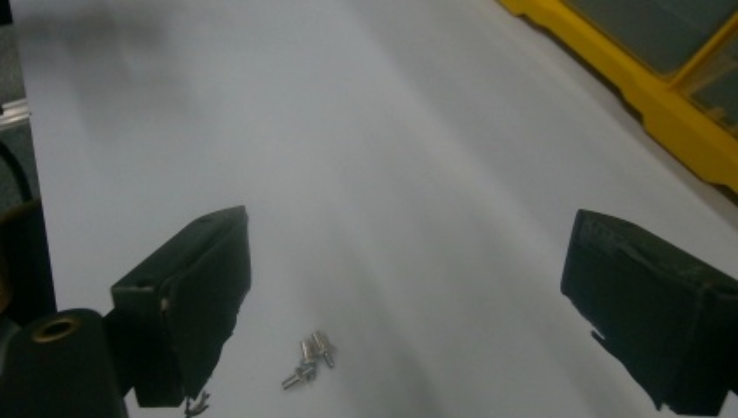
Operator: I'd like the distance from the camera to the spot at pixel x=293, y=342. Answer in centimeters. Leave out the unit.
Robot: 19.4
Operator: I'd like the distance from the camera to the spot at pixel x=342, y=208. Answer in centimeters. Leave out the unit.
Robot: 23.2
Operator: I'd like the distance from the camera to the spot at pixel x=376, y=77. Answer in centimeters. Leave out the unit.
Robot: 28.5
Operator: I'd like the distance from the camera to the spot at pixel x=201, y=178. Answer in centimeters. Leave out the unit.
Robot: 24.0
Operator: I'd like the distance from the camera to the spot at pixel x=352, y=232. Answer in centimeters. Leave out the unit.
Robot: 22.4
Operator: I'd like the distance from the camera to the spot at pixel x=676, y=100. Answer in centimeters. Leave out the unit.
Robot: 24.5
